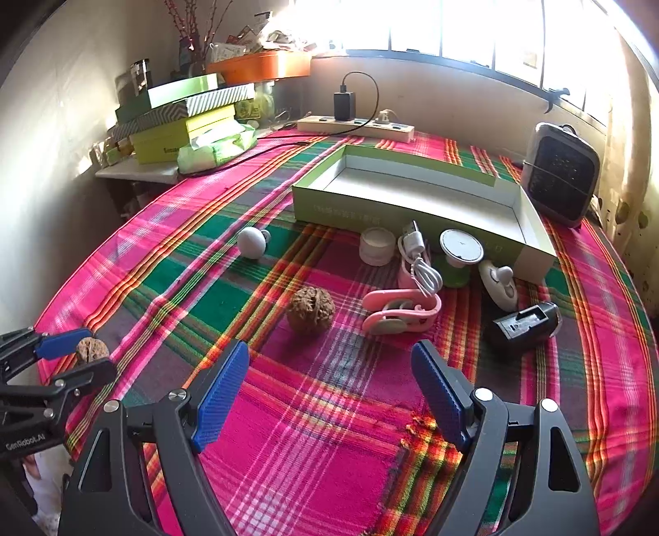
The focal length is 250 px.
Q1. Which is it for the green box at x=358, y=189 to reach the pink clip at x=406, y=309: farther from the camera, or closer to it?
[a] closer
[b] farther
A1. a

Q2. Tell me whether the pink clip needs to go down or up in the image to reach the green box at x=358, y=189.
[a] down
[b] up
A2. b

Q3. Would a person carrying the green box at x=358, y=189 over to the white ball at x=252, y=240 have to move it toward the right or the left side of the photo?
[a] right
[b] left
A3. b

